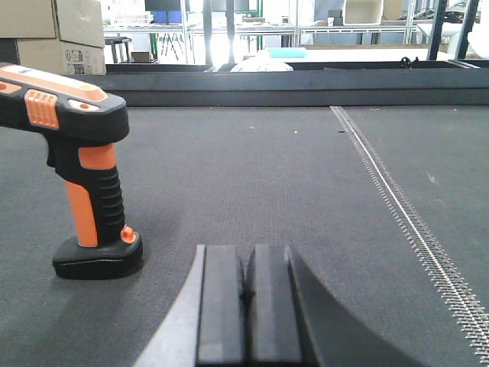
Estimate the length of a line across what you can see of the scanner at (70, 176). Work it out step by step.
Physical size ≈ 17.6 cm
Endpoints: (59, 75), (81, 278)
Size in pixels = sqrt((81 - 59)^2 + (278 - 75)^2) = 204 px
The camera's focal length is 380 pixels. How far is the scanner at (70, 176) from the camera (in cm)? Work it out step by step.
Depth = focal length * physical size / size in pixels = 380 * 17.6 / 204 = 32.8 cm
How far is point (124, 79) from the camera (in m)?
0.94
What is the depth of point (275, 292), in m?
0.09
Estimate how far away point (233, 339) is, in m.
0.08
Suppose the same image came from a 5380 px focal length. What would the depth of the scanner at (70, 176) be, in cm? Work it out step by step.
Depth = focal length * physical size / size in pixels = 5380 * 17.6 / 204 = 464.2 cm
